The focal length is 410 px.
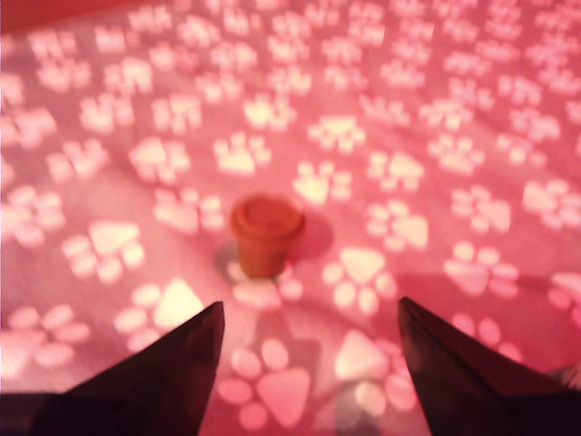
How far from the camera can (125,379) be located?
83mm

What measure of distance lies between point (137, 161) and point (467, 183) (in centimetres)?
18.1

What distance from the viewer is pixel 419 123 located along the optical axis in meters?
0.264

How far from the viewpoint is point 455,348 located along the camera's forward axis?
9.3 centimetres

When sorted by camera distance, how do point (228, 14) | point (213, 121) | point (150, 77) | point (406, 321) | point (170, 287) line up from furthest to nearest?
1. point (228, 14)
2. point (150, 77)
3. point (213, 121)
4. point (170, 287)
5. point (406, 321)

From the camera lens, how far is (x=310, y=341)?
0.158m

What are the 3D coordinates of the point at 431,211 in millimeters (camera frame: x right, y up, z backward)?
(72, 5, -214)

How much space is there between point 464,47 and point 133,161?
0.910 feet

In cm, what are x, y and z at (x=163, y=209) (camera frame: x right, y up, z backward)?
(-6.2, 0.6, -19.7)

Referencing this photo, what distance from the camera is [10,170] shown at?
0.210 m

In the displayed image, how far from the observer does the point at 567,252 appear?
7.93 inches

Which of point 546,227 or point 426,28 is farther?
point 426,28

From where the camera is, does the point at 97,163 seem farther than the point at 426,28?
No

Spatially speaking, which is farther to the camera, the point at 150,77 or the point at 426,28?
the point at 426,28

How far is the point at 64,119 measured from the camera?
0.240 metres

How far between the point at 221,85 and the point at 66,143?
102 millimetres

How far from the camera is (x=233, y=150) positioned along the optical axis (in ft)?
0.767

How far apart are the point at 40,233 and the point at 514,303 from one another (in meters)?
0.212

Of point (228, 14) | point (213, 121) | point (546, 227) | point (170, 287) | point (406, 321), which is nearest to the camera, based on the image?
point (406, 321)

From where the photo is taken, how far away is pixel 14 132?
0.752ft

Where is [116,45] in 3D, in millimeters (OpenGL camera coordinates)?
(-127, 127, -297)

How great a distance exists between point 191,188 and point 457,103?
0.625 feet

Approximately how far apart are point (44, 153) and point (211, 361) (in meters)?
0.171
